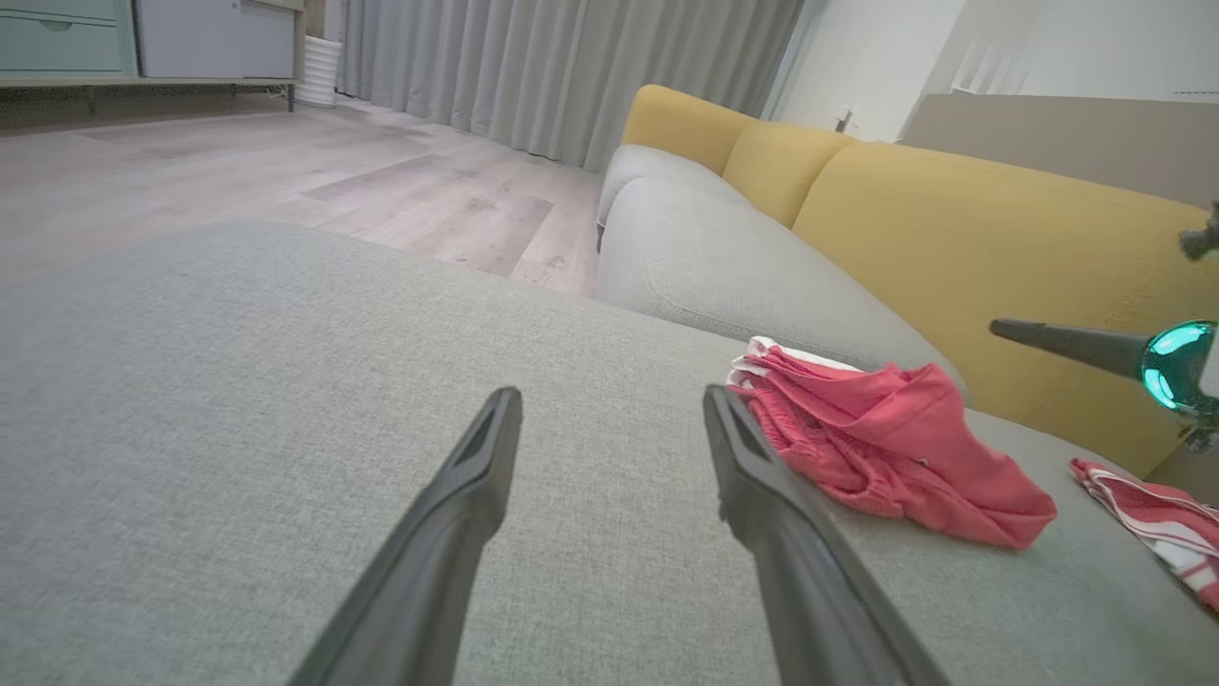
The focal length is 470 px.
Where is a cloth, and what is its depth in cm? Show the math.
Position in the image: (865, 430)
Opposite edges: (874, 514), (913, 369)
Size in the image = √((913 − 874)² + (514 − 369)²) = 150 px
Real size ≈ 8.6 cm
Depth = focal length × real size / size in the image = 470 × 8.6 / 150 = 26.9 cm
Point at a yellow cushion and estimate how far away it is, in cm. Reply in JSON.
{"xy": [975, 239], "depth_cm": 85.1}
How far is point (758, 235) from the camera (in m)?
1.075
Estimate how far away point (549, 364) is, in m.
0.312
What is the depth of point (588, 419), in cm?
27.2
